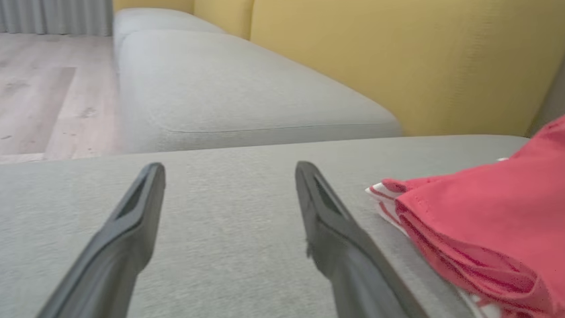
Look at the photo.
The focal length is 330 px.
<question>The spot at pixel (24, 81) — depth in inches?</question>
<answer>61.1 in</answer>
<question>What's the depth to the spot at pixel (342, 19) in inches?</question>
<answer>38.4 in</answer>
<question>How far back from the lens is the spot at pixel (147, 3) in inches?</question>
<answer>92.5 in</answer>
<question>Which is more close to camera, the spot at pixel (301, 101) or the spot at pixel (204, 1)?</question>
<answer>the spot at pixel (301, 101)</answer>
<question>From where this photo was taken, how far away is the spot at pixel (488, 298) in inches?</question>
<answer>8.8 in</answer>
